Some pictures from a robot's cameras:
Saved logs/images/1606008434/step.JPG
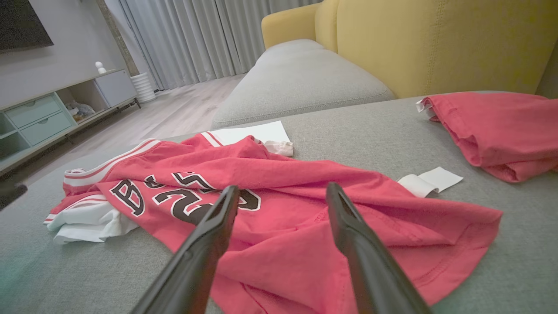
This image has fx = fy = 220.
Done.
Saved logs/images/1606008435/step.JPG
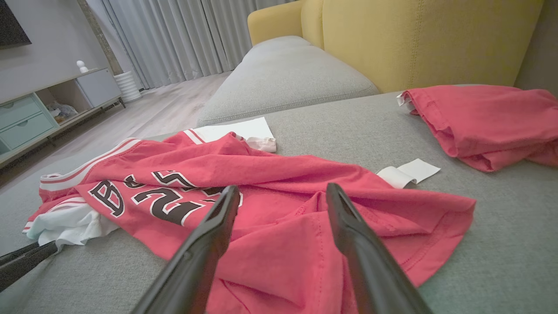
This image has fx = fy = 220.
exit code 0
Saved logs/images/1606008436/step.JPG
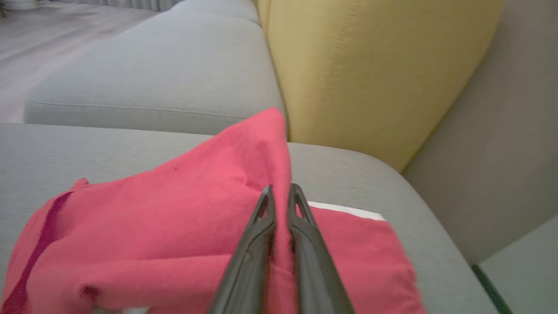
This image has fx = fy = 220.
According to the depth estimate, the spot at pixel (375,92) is 38.6cm from the camera.
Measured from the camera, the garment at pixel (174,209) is 13.5cm away.
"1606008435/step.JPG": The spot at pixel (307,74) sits 69.2cm from the camera.
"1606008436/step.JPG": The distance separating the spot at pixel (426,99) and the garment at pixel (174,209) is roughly 47.3cm.
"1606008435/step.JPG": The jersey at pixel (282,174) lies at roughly 20.9cm from the camera.
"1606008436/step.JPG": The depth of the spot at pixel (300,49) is 48.7cm.
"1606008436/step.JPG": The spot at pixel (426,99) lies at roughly 40.7cm from the camera.
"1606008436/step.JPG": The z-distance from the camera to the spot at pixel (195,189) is 14.3cm.
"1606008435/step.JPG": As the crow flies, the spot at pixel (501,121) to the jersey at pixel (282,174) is 21.8cm.
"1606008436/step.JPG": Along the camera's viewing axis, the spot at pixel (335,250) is 17.4cm out.
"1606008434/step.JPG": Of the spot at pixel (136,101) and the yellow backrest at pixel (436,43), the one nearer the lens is the yellow backrest at pixel (436,43).
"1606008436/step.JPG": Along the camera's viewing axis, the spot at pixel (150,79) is 45.2cm out.
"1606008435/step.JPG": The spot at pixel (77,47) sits 240.3cm from the camera.
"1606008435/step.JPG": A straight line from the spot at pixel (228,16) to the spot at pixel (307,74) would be 320.9cm long.
